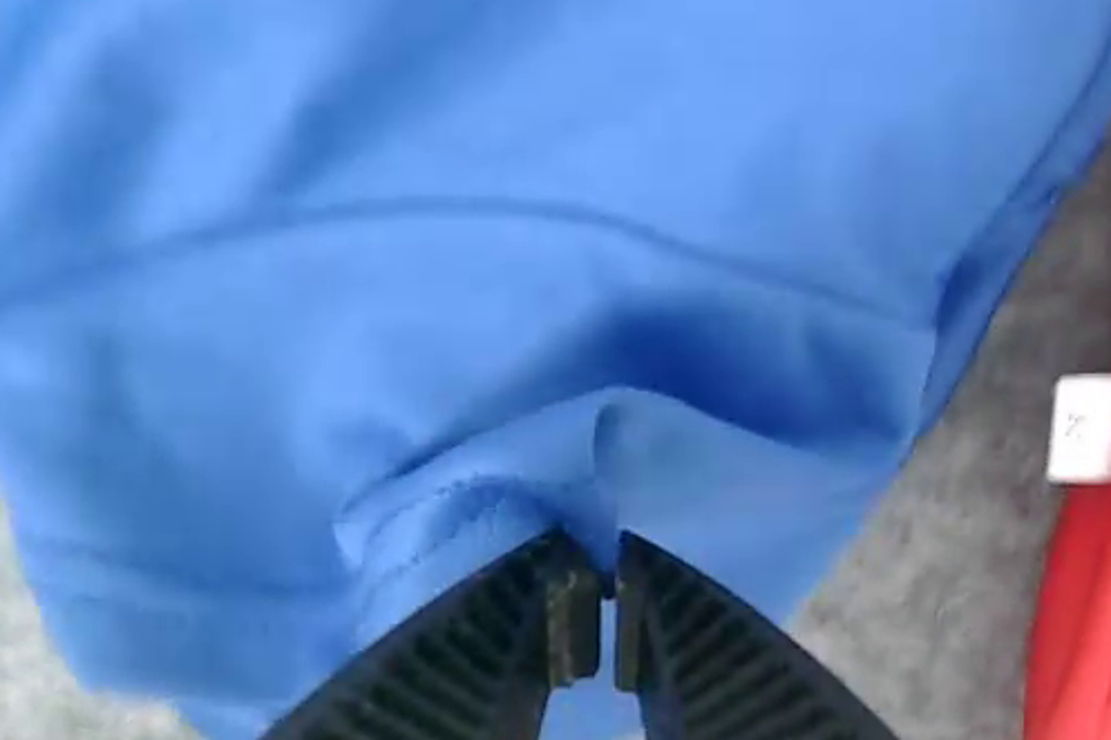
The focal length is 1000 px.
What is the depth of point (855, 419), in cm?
14.6
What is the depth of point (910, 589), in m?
0.175
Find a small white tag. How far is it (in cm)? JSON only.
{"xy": [1100, 428], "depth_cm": 14.3}
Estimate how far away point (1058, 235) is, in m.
0.156
